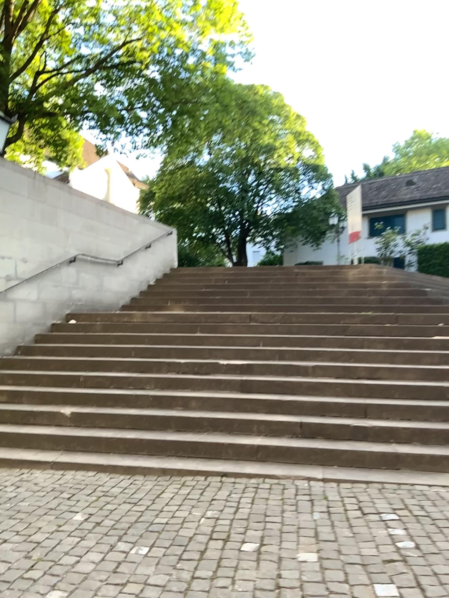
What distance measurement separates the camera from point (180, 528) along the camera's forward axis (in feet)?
10.4

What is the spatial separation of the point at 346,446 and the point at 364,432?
0.88 ft

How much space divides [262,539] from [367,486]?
4.08 ft

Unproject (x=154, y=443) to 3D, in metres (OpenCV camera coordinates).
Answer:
(-0.66, 1.45, 4.75)

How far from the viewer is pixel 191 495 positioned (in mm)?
3734

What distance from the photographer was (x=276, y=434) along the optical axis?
462 centimetres

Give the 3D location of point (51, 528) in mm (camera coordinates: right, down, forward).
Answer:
(-1109, 1519, 3207)

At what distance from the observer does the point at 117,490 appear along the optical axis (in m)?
3.86

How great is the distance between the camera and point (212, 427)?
480 centimetres

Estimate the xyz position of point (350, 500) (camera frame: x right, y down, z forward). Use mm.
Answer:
(918, 1498, 3588)

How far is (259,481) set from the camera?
4.02 m

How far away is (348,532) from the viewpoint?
3064 mm

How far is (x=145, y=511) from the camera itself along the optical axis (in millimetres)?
3447

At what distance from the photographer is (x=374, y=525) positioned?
124 inches
